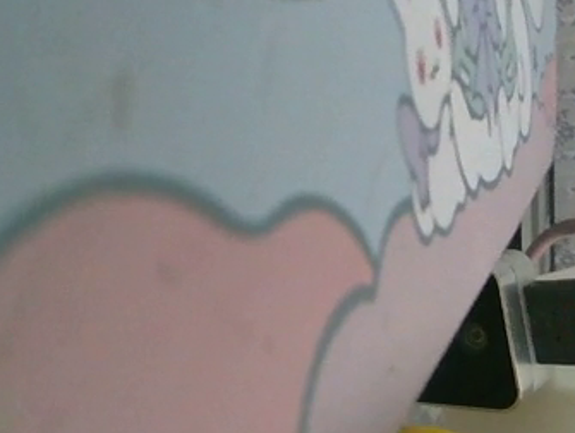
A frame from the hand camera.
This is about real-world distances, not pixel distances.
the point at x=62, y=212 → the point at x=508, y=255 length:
0.160 metres
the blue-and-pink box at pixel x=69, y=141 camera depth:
0.048 metres
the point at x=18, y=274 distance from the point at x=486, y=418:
0.182 metres
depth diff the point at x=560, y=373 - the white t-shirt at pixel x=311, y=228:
No white t-shirt visible
